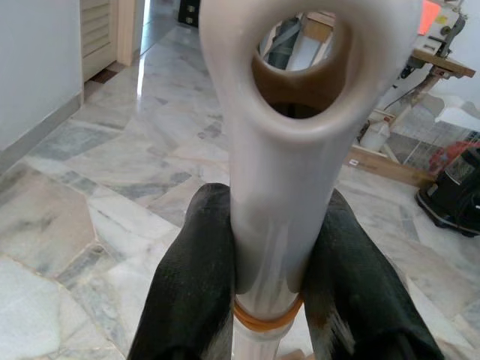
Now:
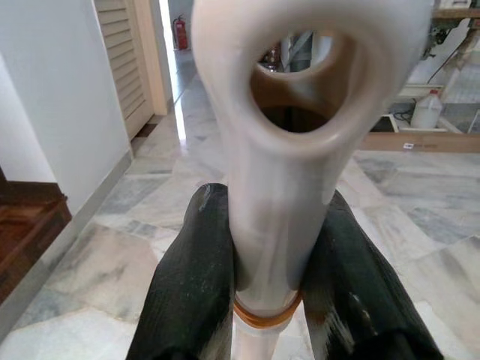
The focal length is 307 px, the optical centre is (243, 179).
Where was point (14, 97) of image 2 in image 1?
out of view
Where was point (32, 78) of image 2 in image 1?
out of view
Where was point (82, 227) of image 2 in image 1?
[9, 166]
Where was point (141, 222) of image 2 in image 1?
[80, 175]
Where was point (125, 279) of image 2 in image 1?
[51, 232]
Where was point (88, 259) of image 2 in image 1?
[11, 203]
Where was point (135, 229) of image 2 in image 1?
[72, 181]
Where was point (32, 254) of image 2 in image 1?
out of view
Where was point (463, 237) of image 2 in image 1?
hidden
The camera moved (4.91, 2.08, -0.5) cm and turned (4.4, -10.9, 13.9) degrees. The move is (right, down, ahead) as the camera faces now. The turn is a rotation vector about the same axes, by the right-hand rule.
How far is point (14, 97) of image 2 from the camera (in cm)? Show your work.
Same point in image 1: out of view, so can't triangulate
Depth ≈ 89.8 cm
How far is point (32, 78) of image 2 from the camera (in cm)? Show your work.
Same point in image 1: out of view, so can't triangulate
Depth ≈ 95.1 cm
